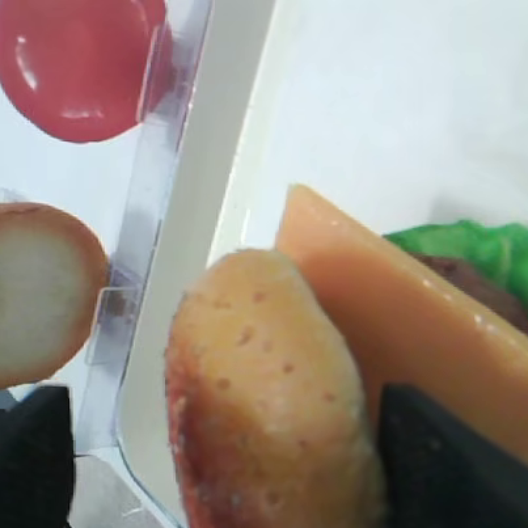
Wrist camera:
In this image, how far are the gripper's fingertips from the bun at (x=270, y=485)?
0.7 inches.
